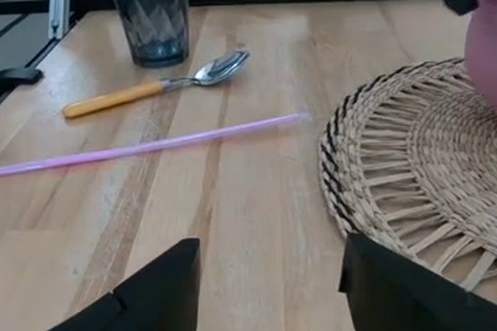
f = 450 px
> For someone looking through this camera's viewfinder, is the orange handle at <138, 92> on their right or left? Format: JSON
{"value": "left"}
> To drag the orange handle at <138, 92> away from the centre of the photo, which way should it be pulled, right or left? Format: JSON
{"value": "left"}
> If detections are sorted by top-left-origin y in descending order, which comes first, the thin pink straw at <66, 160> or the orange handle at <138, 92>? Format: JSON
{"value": "the thin pink straw"}
